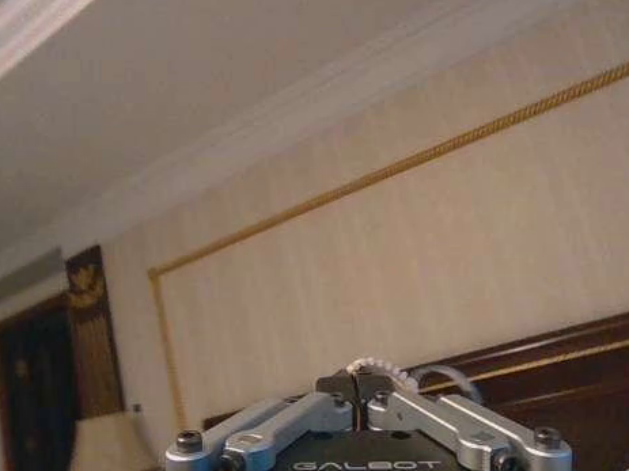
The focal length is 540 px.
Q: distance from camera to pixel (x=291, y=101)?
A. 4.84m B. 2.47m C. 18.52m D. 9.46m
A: B
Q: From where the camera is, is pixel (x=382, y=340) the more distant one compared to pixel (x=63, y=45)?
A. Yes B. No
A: A
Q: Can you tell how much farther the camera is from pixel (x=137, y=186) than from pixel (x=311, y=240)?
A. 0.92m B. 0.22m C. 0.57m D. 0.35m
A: C
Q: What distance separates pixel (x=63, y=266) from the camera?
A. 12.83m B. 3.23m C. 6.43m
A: B
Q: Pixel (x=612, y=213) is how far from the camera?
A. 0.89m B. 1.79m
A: B
